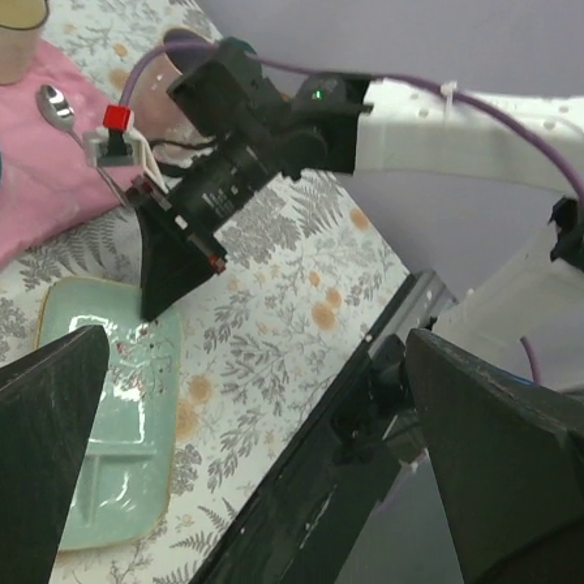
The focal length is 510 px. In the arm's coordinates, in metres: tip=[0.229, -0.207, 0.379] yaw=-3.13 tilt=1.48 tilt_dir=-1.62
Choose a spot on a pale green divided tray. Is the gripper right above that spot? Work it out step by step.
Pale green divided tray: at (120, 499)
Spot straight below the gripper: (2, 502)
Offset right in the image ≈ 0.090 m
Offset up in the image ≈ 0.011 m
Image right, in the arm's axes = (cos(yaw), sin(yaw)) = (cos(-3.13), sin(-3.13)) = (-1.000, -0.012)
Image up, in the arm's axes = (-sin(yaw), cos(yaw)) = (0.012, -1.000)
Move = offset right · image right + offset up · image up = 0.090 · (-1.000, -0.012) + 0.011 · (0.012, -1.000) = (-0.090, -0.012) m
Target = tip + move = (0.229, -0.207) + (-0.090, -0.012) = (0.139, -0.219) m
Distance to move = √((-0.090)² + (-0.012)²) = 0.091 m
Lined up (within 0.02 m)? 0.091 ≥ 0.02, so no
